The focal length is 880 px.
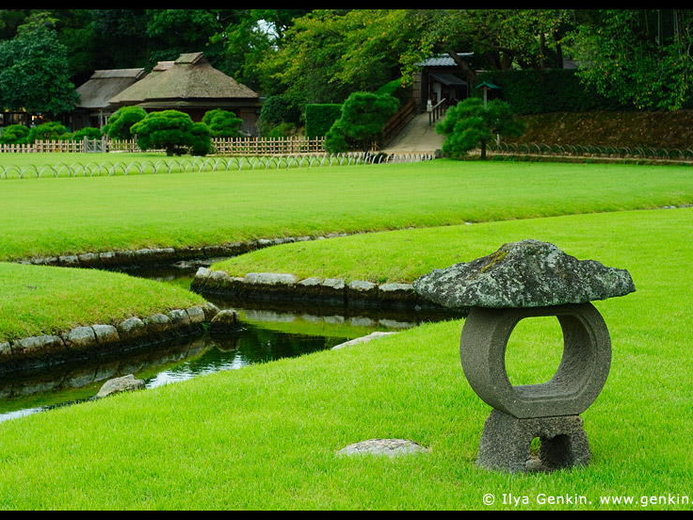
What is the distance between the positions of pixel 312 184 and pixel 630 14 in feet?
51.2

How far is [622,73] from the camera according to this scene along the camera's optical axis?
3758cm

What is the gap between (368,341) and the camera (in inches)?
371

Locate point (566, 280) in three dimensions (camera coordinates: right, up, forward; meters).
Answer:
(1.18, -0.11, 4.70)

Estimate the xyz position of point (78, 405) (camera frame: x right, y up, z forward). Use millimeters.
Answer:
(-2175, -1181, 7139)

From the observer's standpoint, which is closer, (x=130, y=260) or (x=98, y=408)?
(x=98, y=408)

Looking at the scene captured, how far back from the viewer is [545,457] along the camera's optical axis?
17.2 feet

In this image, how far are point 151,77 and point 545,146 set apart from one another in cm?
3148

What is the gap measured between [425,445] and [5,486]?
8.29ft

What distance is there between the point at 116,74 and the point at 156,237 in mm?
53388

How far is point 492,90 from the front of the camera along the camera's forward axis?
50.9 meters

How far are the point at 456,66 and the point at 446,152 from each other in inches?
616

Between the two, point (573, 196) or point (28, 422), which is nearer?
point (28, 422)

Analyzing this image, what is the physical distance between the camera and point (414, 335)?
934cm

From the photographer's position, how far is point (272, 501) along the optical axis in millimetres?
4645

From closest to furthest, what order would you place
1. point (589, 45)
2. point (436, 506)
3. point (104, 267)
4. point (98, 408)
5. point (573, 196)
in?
1. point (436, 506)
2. point (98, 408)
3. point (104, 267)
4. point (573, 196)
5. point (589, 45)

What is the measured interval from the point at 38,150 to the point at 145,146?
13392 millimetres

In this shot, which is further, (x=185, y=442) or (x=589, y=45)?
(x=589, y=45)

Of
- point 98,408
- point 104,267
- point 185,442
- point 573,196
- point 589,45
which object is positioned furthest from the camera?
point 589,45

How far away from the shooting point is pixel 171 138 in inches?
1866

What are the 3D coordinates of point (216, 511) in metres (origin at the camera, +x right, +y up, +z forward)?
(-0.68, -1.30, 4.55)

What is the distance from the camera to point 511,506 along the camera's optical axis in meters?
4.52

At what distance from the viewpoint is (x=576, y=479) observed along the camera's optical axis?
4.91 meters
